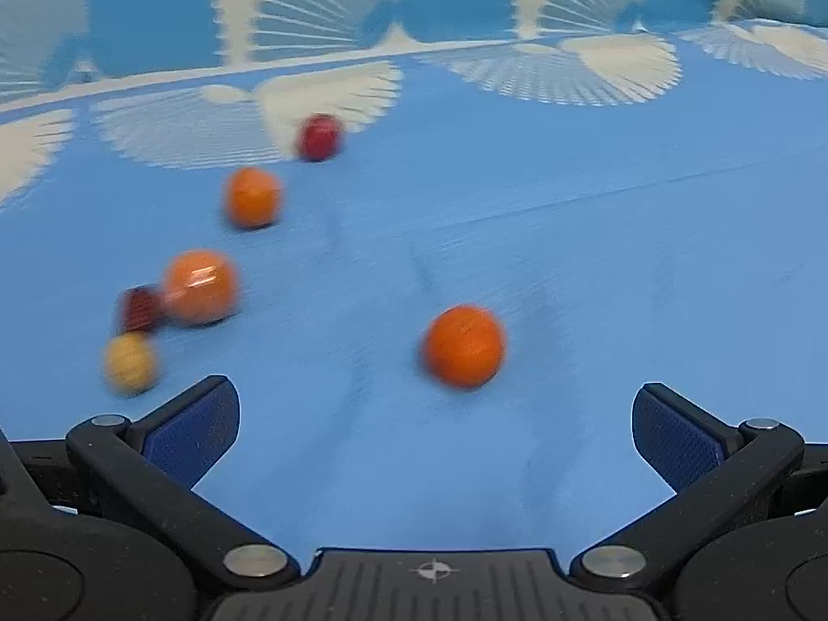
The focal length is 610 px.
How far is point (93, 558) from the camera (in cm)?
5.2
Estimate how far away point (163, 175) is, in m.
0.403
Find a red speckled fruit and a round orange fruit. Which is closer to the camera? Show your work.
Red speckled fruit: at (321, 135), depth: about 40.7 cm
Round orange fruit: at (253, 193), depth: about 34.5 cm
Depths: 34.5 < 40.7
Closer: round orange fruit
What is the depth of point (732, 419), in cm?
24.1
